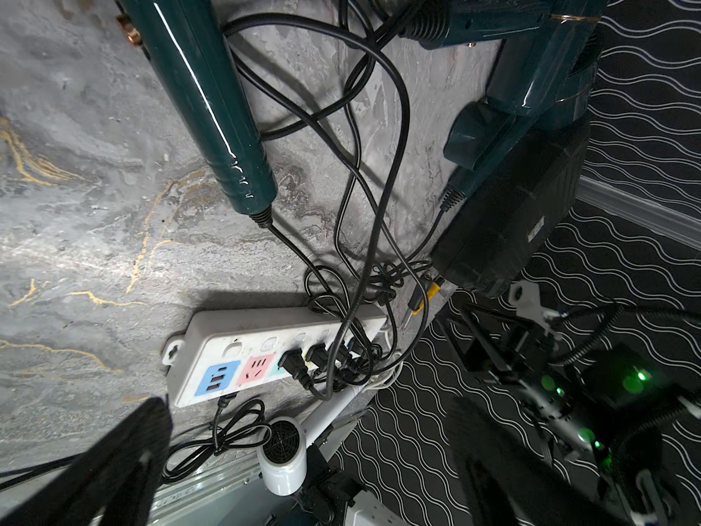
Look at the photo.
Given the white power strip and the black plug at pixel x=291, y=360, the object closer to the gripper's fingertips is the white power strip.
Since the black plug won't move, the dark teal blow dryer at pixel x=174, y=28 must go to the right in the image to meet it.
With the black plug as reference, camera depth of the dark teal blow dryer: closer.
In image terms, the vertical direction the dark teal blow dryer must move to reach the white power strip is down.
